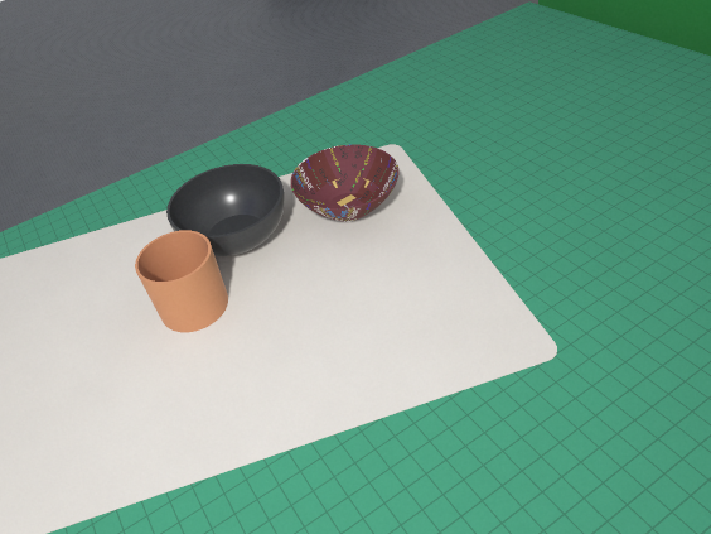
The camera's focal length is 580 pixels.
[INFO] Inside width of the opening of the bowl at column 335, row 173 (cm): 8.2
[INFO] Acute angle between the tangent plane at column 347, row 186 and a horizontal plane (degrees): 43
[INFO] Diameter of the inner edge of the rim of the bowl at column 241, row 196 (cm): 8.6
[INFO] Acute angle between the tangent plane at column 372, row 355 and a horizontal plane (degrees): 0
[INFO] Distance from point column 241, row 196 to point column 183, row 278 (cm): 13.7
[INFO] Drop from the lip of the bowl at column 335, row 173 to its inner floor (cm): 3.1
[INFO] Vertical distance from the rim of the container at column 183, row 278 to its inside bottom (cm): 4.2
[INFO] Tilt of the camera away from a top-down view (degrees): 46
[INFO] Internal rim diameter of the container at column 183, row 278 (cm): 4.8
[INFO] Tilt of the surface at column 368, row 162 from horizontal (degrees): 56
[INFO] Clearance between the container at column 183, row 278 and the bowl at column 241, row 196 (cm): 0.6
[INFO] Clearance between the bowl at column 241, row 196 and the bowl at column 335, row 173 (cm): 0.6
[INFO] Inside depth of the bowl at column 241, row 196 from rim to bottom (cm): 3.5
